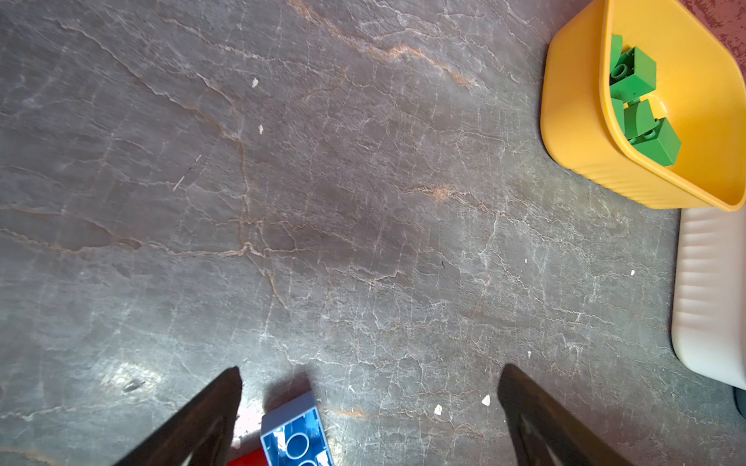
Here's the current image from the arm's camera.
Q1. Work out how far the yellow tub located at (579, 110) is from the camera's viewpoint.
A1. 8.6 in

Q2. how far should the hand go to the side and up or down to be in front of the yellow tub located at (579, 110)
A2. 7.0 in right, 2.9 in up

